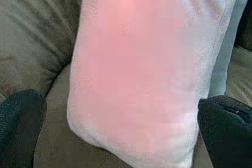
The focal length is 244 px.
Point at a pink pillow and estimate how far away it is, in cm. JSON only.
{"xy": [146, 60], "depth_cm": 34.2}
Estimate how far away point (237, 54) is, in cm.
60.4
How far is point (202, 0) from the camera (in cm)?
30.1
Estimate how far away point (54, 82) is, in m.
0.681
